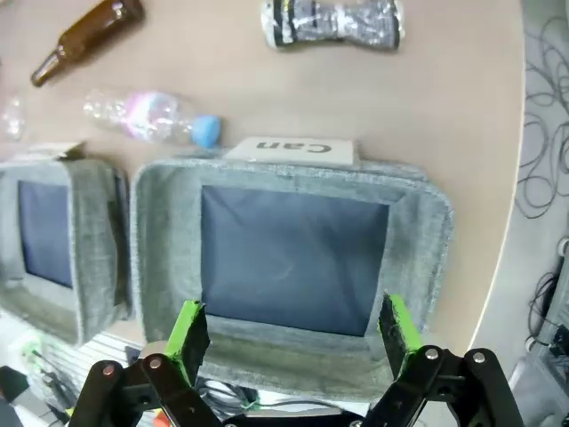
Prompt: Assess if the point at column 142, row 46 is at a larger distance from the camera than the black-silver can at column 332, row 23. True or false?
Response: true

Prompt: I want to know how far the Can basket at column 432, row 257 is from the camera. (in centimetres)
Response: 26 centimetres

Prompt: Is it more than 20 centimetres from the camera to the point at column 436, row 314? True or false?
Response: true

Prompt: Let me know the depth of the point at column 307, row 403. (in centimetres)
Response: 54 centimetres

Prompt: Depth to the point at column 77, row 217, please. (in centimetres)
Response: 29 centimetres

